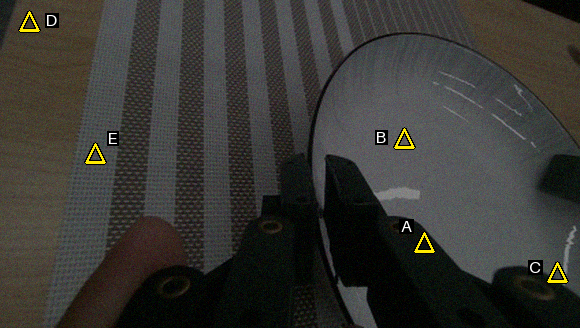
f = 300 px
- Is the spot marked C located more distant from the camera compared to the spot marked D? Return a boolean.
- True
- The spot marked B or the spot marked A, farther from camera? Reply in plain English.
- The spot marked B is more distant.
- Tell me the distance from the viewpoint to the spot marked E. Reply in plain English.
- 11.6 centimetres or so.
